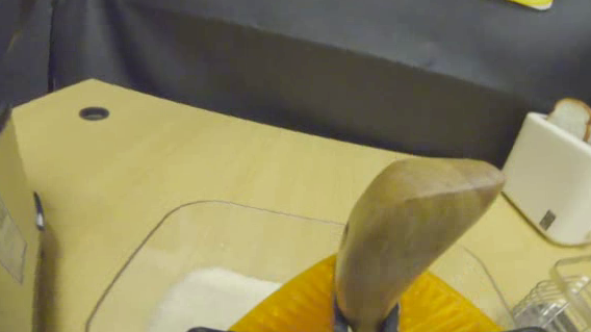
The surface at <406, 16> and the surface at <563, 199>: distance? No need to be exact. Approx. 41 cm.
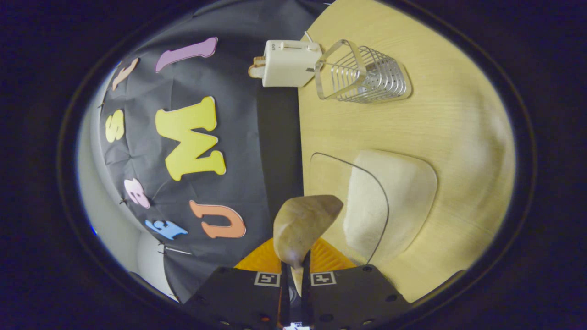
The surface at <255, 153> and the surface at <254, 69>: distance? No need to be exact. Approx. 37 cm.
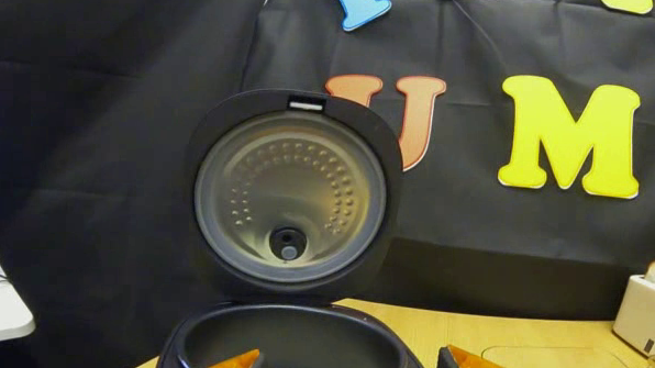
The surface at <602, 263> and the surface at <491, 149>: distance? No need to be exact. Approx. 39 cm.
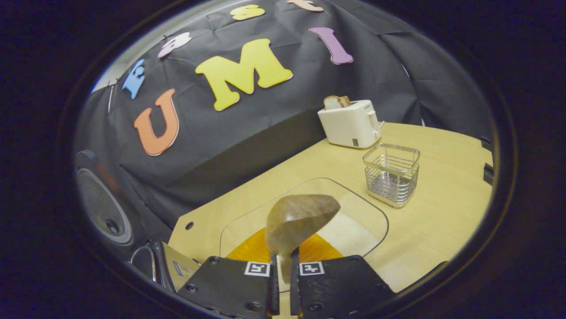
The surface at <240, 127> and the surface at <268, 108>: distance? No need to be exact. Approx. 14 cm.
